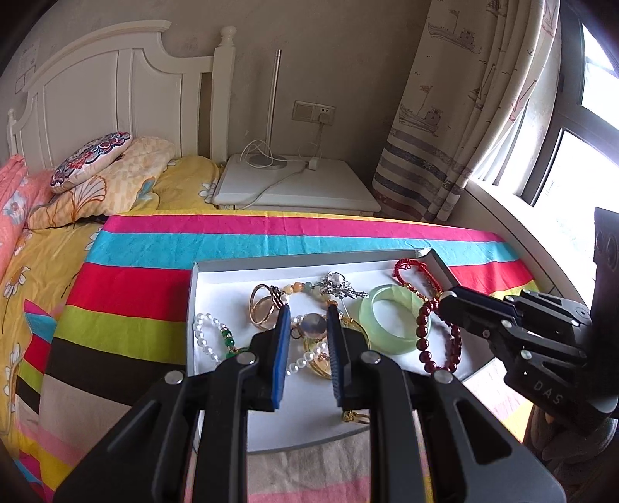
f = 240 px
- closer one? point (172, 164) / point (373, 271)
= point (373, 271)
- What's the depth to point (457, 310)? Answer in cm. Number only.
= 12.8
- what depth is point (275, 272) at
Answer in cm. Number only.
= 24.3
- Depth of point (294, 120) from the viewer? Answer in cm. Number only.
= 88.5
